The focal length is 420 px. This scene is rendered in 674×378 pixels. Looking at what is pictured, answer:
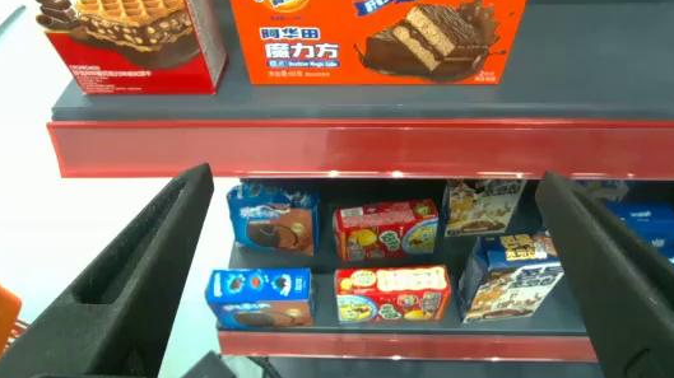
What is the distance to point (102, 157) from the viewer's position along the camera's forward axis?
0.967ft

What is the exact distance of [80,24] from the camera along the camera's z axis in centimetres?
25.2

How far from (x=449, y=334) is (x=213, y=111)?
1.491 feet

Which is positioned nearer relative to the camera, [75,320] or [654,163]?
[75,320]

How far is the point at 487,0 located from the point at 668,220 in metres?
0.479

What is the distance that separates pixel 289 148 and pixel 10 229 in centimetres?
140.2

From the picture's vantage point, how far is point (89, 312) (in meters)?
0.078

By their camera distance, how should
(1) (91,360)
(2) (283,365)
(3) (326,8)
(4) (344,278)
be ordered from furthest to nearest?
(2) (283,365), (4) (344,278), (3) (326,8), (1) (91,360)

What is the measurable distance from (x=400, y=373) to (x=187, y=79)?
79.6 cm

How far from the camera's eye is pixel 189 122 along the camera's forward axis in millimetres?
285

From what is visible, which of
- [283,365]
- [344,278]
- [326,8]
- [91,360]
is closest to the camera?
[91,360]

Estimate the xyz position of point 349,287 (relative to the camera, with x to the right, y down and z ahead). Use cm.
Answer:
(1.7, 13.1, 55.8)

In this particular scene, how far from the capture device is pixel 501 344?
58.3cm

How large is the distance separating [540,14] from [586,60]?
7.1cm

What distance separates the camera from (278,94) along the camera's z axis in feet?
0.955

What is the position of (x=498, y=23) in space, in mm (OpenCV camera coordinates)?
(97, -99, 257)

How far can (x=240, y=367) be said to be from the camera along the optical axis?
3.314 feet

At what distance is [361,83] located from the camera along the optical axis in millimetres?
293

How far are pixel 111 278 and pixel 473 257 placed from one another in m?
0.496

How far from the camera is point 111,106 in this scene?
0.286 meters

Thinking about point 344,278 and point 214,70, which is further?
point 344,278

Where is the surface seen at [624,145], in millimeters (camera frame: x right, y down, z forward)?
(193, -29, 281)

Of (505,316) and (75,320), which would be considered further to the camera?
(505,316)
